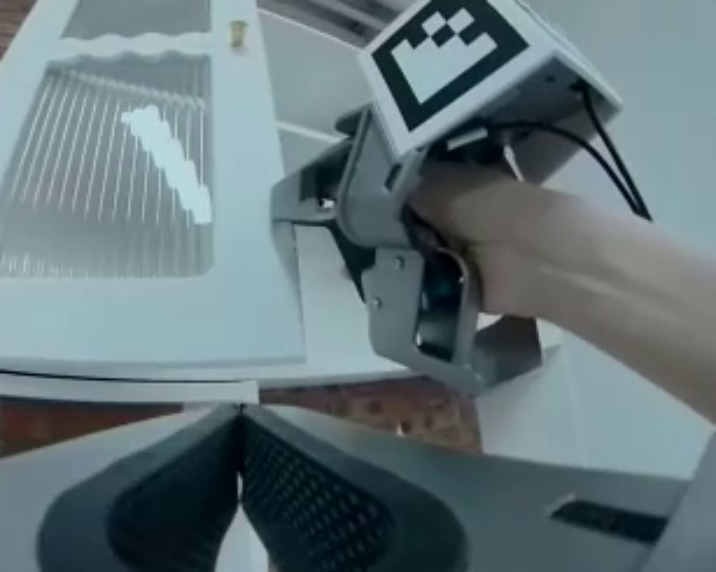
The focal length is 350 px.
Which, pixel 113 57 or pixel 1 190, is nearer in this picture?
pixel 1 190

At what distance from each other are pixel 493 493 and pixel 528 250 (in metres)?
0.093

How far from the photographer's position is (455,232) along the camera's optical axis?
0.493 ft

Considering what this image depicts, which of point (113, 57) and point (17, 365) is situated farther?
point (113, 57)

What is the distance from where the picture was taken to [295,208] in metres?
0.199

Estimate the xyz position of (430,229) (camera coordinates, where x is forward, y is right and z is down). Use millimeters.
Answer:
(155, 31, -23)

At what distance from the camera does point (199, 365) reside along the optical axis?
21.4cm

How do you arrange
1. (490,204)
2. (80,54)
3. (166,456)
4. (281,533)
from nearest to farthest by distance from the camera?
(166,456) < (281,533) < (490,204) < (80,54)

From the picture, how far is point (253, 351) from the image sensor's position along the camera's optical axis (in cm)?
22.7

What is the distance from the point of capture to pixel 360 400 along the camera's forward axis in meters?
0.763

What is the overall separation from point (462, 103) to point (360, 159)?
46 mm

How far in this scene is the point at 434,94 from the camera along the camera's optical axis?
0.119 metres

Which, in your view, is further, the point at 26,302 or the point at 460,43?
the point at 26,302

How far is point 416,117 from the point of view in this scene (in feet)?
0.404

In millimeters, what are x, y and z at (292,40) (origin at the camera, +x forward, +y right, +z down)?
(603, -102, -490)

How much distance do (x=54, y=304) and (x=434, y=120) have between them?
23.6 centimetres

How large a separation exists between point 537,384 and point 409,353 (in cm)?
76.8

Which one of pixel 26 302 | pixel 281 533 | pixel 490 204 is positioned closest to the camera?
pixel 281 533

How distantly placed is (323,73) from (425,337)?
0.736 meters

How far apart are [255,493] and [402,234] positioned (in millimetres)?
104

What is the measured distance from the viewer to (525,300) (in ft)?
0.474

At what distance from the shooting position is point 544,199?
136 mm

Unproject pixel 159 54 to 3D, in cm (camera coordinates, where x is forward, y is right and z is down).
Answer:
(25.9, -18.0, -22.8)
